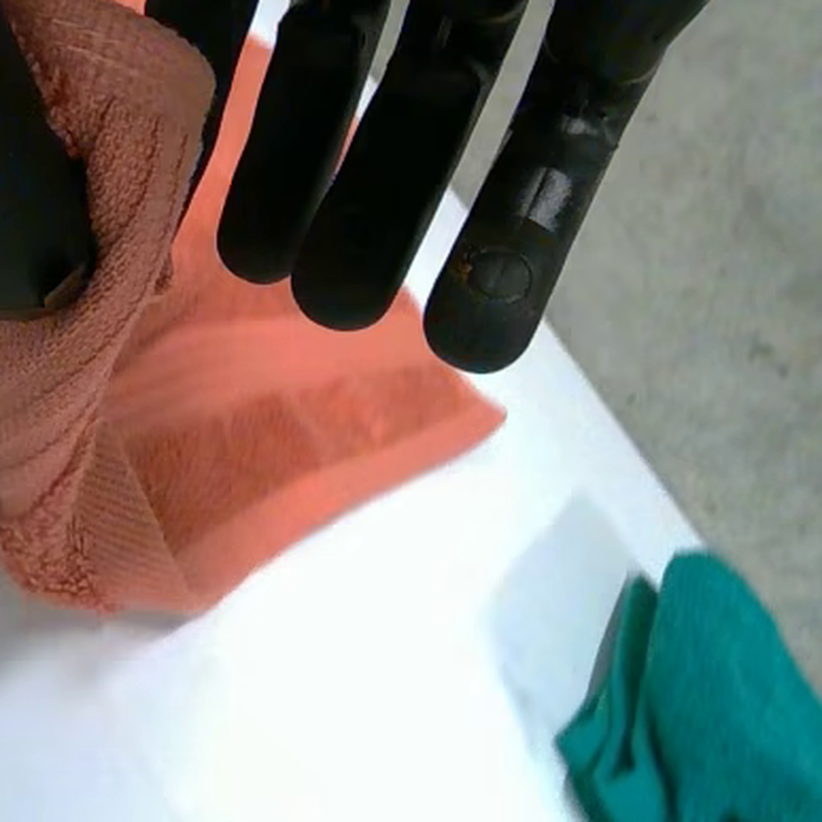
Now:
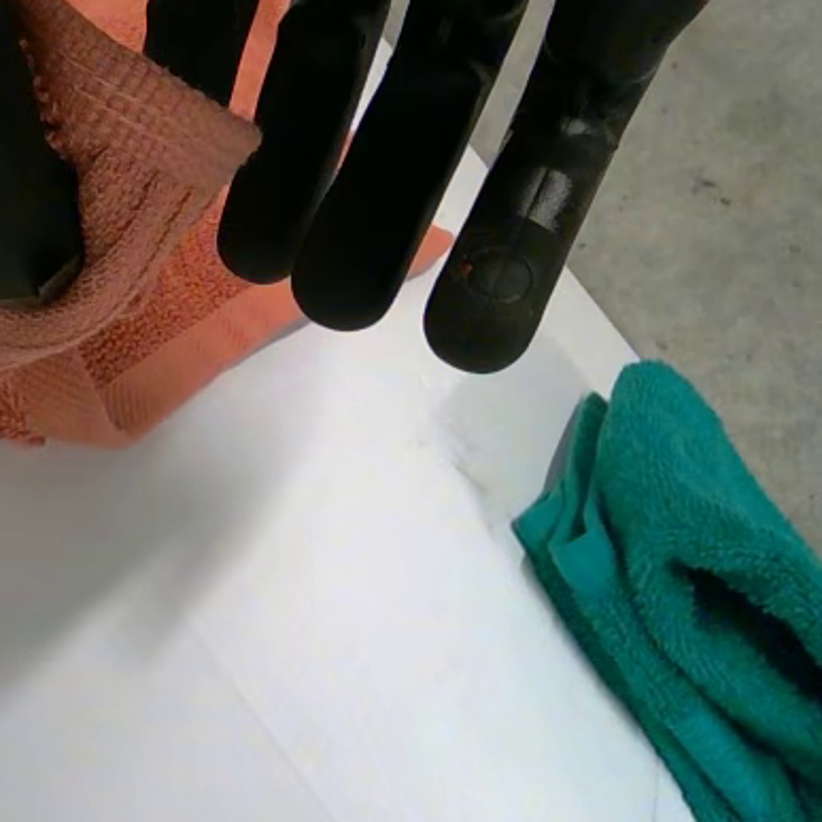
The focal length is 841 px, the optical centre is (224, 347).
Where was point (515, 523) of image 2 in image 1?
[557, 739]
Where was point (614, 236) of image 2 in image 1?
[666, 393]
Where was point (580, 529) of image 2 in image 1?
[628, 761]
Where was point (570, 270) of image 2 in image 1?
[618, 422]
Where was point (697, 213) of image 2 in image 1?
[753, 378]
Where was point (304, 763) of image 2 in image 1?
out of view
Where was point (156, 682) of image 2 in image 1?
out of view
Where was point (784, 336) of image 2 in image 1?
out of view
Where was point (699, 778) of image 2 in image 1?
out of view
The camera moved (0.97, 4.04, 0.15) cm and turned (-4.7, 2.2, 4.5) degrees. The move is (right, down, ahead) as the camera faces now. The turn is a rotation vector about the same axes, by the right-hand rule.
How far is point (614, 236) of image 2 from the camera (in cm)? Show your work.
In image 1: (666, 393)
Lens distortion: small
Without the rotation = (666, 393) rotated by (4.7, -2.2, -4.5) degrees = (625, 291)
Shift in y = 291 - 236 = 55 px
Pixels from centre = 291 - 347 = -56 px
Depth = (focal length × move down - pixels from centre × move ahead) / shift = (841 × 4.04 - (-56) × 0.15) / 55 = (3397.64 - (-8.4)) / 55 = 3406.04 / 55 = 61.9 cm
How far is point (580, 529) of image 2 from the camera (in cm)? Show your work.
In image 1: (628, 761)
Lens distortion: small
Without the rotation = (628, 761) rotated by (4.7, -2.2, -4.5) degrees = (603, 643)
Shift in y = 643 - 529 = 114 px
Pixels from centre = 643 - 347 = 296 px
Depth = (focal length × move down - pixels from centre × move ahead) / shift = (841 × 4.04 - 296 × 0.15) / 114 = (3397.64 - 44.4) / 114 = 3353.24 / 114 = 29.4 cm
